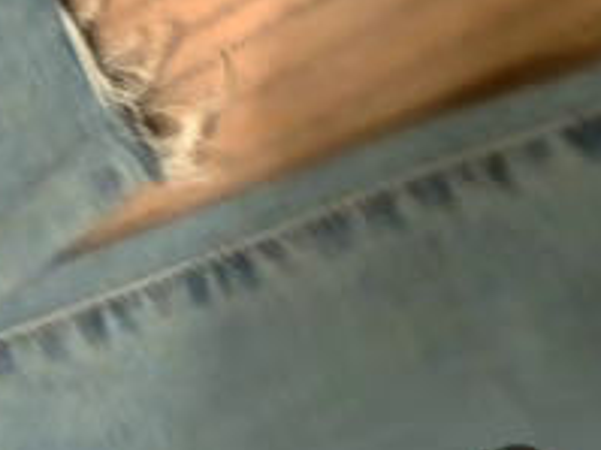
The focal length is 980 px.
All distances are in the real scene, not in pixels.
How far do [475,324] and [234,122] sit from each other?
7.0 cm

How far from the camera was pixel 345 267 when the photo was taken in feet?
0.742

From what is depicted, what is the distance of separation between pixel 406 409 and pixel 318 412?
0.020 meters

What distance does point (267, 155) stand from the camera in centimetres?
22.1

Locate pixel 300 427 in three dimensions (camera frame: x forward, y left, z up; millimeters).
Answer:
(237, 1, -47)

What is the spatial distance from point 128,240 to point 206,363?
3.5cm

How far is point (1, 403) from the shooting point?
0.798 ft

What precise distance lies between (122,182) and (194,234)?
2.1 centimetres

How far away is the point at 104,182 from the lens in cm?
22.5

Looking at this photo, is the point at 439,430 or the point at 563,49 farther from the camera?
the point at 439,430

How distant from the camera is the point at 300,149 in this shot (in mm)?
220

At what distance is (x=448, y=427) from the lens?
234 millimetres

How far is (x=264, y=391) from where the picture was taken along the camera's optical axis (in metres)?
0.236

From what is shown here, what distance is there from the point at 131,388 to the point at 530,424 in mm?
92

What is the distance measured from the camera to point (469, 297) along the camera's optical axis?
0.740 ft

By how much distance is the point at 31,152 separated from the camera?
0.225 metres

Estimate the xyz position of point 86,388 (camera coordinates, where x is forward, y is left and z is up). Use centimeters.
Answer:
(24.0, 5.3, -4.0)

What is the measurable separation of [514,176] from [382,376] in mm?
54

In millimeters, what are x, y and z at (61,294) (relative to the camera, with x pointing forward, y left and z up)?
(234, 58, -17)
